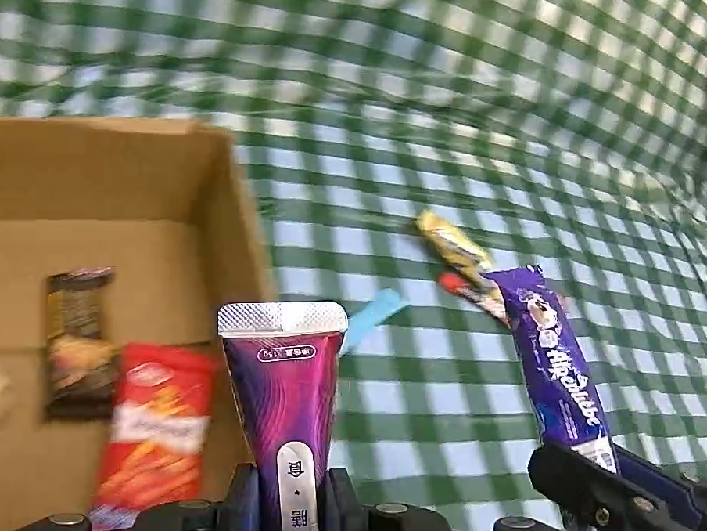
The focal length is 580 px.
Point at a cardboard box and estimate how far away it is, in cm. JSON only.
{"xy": [30, 145], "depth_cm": 39.4}
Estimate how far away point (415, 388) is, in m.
0.488
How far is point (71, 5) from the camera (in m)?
0.549
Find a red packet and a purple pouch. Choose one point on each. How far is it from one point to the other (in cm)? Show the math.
Red packet: at (155, 427), depth ≈ 35.6 cm
Purple pouch: at (284, 395), depth ≈ 15.1 cm
Gap in the image plane ≈ 9.4 cm
Depth gap = 35.6 - 15.1 = 20.5 cm
Total distance = √(gap in the image plane² + depth gap²) = √(9.4² + 20.5²) = 22.6 cm
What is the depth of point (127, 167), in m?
0.434
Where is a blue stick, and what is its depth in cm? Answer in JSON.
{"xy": [378, 313], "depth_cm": 52.4}
